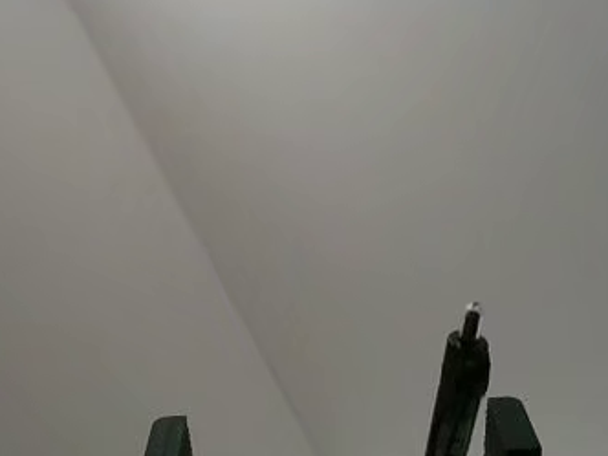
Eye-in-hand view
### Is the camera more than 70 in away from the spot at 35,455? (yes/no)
No

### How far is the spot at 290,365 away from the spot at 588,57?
Approx. 23.8 in

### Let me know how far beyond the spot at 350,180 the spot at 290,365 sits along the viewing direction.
Approx. 9.4 in

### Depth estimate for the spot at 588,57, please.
Approx. 19.9 in

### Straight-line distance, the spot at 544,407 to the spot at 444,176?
Approx. 9.7 in

